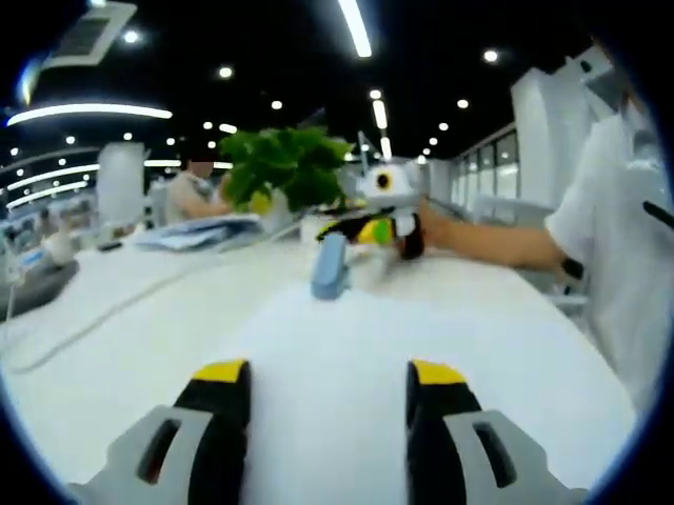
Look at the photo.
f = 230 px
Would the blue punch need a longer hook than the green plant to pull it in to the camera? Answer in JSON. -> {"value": "no"}
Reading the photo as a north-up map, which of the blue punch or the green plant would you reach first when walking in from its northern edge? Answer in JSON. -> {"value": "the green plant"}
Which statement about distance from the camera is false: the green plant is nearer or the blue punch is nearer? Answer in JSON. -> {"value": "the green plant is nearer"}
